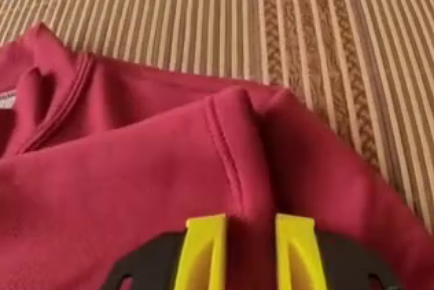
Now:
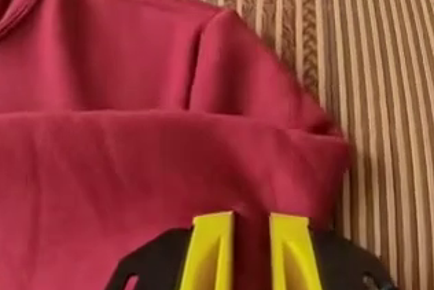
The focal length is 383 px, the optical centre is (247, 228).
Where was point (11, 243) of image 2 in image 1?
out of view
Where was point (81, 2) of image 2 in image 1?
[128, 92]
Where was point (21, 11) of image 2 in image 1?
[65, 107]
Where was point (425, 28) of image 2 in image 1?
out of view
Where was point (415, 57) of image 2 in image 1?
out of view
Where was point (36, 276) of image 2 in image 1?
out of view
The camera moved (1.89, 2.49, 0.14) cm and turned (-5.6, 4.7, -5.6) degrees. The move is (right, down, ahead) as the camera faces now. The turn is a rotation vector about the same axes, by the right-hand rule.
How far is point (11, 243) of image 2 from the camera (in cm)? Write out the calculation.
Same point in image 1: out of view, so can't triangulate
Depth by eye ≈ 13.6 cm
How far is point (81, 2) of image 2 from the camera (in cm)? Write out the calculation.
Same point in image 1: (128, 92)
Lens distortion: too large to triangulate
Depth by eye ≈ 17.8 cm
